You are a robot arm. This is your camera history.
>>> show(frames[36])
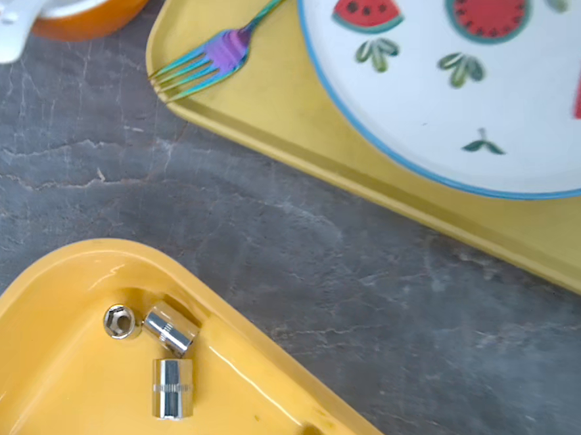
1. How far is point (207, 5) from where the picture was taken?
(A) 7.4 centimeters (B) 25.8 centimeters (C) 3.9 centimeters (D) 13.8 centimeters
(B) 25.8 centimeters
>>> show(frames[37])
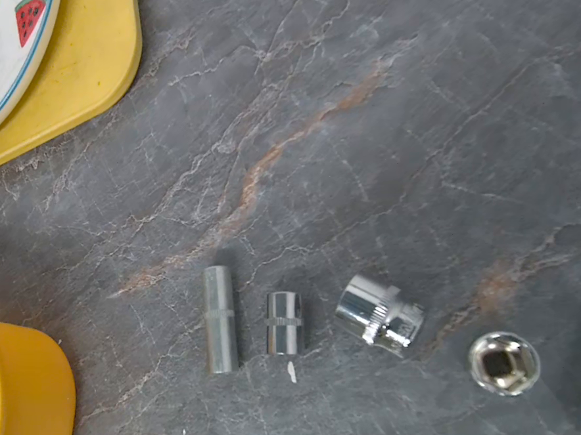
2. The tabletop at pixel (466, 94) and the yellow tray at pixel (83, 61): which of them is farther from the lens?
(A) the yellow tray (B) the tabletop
(A) the yellow tray
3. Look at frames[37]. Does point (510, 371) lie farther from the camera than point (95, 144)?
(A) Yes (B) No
(B) No
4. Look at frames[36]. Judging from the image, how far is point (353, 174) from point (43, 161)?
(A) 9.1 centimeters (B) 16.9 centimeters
(B) 16.9 centimeters
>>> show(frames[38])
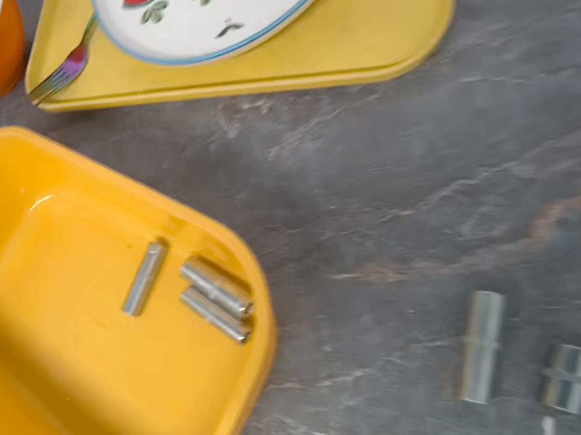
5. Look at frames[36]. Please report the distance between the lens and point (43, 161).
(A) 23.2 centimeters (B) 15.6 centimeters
(A) 23.2 centimeters
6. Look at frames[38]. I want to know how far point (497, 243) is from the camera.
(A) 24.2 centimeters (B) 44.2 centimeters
(A) 24.2 centimeters
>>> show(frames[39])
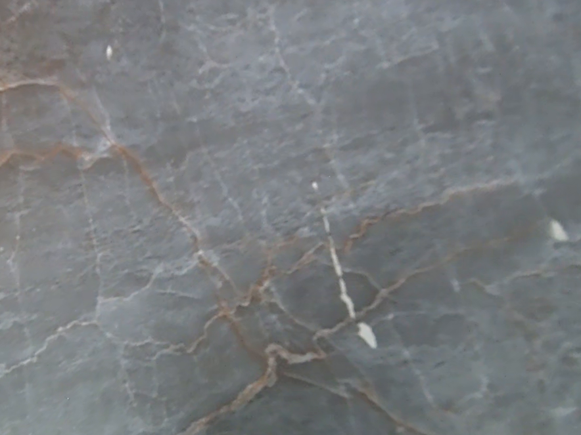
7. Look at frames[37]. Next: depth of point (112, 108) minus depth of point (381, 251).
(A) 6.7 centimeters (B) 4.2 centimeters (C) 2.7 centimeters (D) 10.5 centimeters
(A) 6.7 centimeters
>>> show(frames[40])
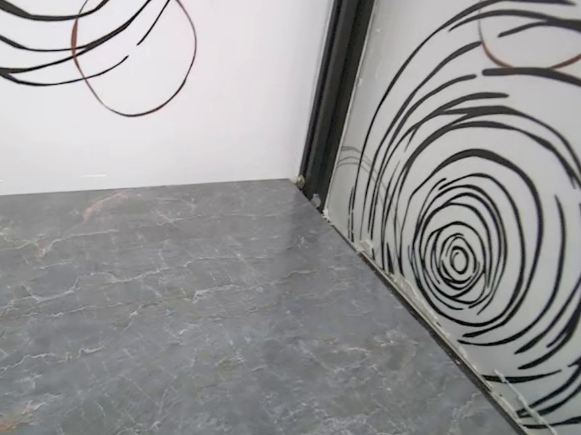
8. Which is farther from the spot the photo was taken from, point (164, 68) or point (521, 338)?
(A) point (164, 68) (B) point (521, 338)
(A) point (164, 68)
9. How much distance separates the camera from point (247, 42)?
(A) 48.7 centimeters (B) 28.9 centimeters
(A) 48.7 centimeters
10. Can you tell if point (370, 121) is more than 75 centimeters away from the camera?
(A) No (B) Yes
(A) No
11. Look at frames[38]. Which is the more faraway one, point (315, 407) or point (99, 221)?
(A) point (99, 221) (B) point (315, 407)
(A) point (99, 221)
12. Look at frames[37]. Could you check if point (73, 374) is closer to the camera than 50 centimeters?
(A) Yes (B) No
(A) Yes
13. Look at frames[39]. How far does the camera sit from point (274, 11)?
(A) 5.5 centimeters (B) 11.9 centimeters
(B) 11.9 centimeters
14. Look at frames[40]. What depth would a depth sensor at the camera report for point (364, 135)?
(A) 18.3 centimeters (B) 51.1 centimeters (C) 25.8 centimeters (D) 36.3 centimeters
(B) 51.1 centimeters
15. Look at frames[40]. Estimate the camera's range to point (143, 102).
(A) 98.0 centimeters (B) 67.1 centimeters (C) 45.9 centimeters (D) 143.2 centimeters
(C) 45.9 centimeters
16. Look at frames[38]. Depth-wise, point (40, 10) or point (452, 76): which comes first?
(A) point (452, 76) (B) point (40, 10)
(A) point (452, 76)
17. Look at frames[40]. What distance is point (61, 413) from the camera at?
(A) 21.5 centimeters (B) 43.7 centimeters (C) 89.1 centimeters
(A) 21.5 centimeters
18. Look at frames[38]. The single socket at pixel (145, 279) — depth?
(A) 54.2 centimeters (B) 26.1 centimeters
(B) 26.1 centimeters
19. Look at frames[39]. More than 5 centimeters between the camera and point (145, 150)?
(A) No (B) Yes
(B) Yes
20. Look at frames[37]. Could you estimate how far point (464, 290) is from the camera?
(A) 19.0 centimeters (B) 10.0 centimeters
(A) 19.0 centimeters
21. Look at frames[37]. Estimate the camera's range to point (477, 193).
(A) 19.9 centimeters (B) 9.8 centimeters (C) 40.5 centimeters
(A) 19.9 centimeters
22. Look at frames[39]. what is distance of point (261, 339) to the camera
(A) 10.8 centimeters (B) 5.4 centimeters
(A) 10.8 centimeters
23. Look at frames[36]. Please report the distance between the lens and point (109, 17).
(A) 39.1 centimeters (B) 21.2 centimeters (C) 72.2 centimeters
(B) 21.2 centimeters
